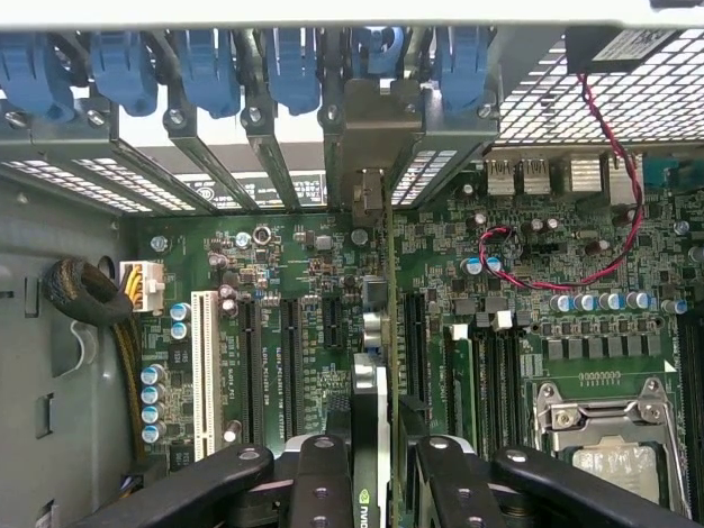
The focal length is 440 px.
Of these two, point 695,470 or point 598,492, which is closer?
point 598,492

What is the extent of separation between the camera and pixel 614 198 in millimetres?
203

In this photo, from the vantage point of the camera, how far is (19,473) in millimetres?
144

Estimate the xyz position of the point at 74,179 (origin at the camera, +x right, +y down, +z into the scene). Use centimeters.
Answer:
(-9.3, -2.9, 14.8)

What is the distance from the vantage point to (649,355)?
22.7 centimetres

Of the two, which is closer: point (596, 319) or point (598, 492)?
point (598, 492)

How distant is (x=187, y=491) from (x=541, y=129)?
0.17 m

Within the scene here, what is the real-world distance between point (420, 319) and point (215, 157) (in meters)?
0.13

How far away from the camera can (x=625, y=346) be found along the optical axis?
0.22 meters

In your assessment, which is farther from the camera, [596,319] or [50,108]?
[596,319]

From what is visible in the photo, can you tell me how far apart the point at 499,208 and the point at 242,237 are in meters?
0.13

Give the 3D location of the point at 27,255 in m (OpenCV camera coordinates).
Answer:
(-0.111, -0.003, 0.150)

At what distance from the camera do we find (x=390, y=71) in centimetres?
11.2

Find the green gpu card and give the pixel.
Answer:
(371, 489)

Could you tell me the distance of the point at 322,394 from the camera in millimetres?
218

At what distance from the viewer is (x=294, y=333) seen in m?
0.22

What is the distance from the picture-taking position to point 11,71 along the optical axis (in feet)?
0.33

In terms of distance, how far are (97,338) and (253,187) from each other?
0.303 ft
